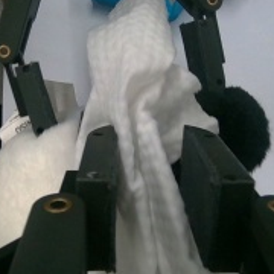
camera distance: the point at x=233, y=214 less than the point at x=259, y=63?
Yes
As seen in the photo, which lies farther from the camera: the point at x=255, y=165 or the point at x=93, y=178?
point at x=255, y=165
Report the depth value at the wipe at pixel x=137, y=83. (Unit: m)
0.097
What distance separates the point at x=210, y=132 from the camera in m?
0.097
